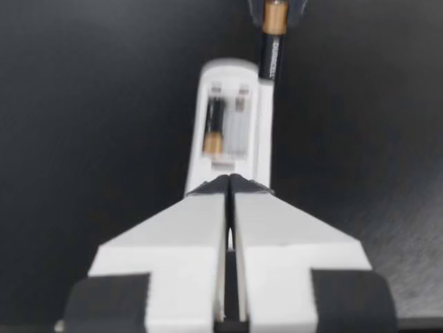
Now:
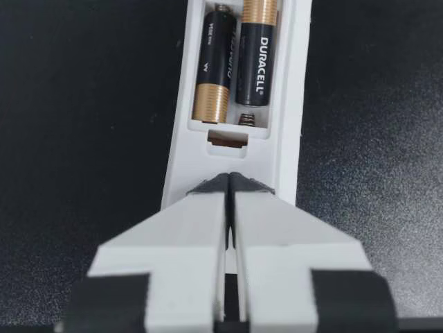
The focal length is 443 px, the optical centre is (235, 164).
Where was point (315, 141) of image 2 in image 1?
[280, 171]
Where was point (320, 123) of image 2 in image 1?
[283, 159]
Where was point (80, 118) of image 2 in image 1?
[131, 162]
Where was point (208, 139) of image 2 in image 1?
[212, 164]
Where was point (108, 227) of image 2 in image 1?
hidden
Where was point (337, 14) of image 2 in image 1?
[290, 96]
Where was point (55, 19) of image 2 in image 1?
[116, 106]
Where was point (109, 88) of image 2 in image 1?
[149, 144]
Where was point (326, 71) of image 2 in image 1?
[285, 128]
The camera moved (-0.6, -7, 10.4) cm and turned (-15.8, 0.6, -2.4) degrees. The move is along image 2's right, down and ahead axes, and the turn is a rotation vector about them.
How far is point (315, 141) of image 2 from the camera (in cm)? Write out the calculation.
In image 1: (280, 171)
Lens distortion: small
With the camera's turn undone = (280, 171) rotated by (15.8, -0.6, 2.4) degrees = (279, 48)
Disparity in y = 48 - 141 = -93 px
Pixels from centre = 48 - 164 = -116 px
Depth = (focal length × move down - pixels from centre × move ahead) / disparity = (443 × (-7) - (-116) × 10.4) / (-93) = (-3101 - (-1206.4)) / (-93) = -1894.6 / (-93) = 20.4 cm
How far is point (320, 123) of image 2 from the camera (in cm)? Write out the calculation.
In image 1: (283, 159)
Lens distortion: small
With the camera's turn undone = (283, 159) rotated by (15.8, -0.6, 2.4) degrees = (283, 35)
Disparity in y = 35 - 123 = -88 px
Pixels from centre = 35 - 164 = -129 px
Depth = (focal length × move down - pixels from centre × move ahead) / disparity = (443 × (-7) - (-129) × 10.4) / (-88) = (-3101 - (-1341.6)) / (-88) = -1759.4 / (-88) = 20.0 cm
